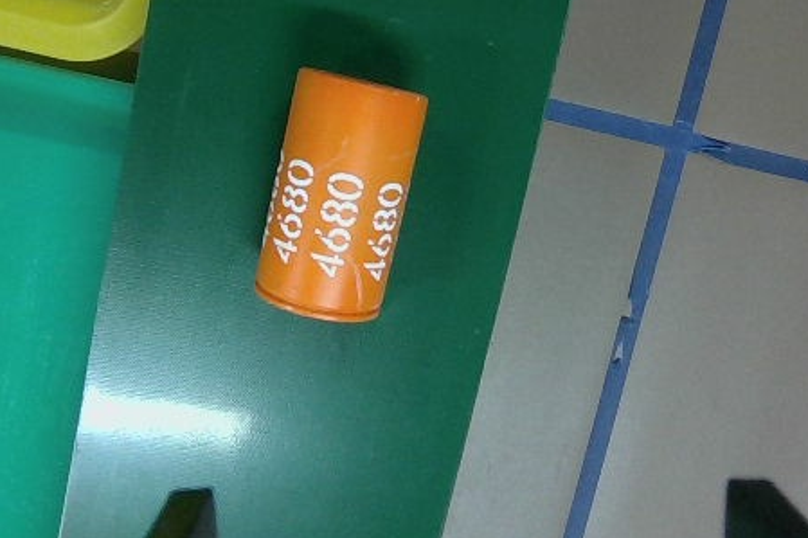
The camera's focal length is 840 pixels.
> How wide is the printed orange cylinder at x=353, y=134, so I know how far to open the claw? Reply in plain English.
Measured across, the printed orange cylinder at x=353, y=134 comes to 1.7 inches.
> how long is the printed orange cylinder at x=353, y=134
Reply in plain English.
Physically, the printed orange cylinder at x=353, y=134 is about 3.2 inches in length.
